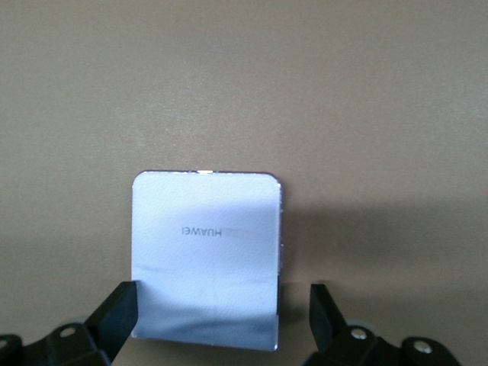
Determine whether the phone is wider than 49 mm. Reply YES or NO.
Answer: YES.
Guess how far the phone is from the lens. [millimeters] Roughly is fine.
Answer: 140 mm.
